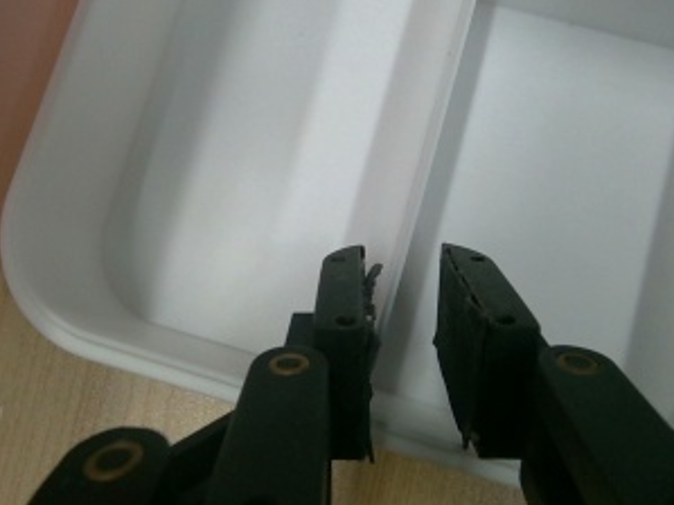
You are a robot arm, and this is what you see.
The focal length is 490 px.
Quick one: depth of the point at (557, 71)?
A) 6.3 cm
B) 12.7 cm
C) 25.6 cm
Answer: B
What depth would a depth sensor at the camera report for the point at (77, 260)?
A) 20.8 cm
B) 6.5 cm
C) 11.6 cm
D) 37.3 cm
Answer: C
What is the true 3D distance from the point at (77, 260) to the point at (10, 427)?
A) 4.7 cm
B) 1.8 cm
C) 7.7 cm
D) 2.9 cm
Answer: A
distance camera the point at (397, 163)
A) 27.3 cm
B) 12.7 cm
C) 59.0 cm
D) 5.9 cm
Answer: B
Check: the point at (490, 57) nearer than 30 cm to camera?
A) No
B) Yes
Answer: B
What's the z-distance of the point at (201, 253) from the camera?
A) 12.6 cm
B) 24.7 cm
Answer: A
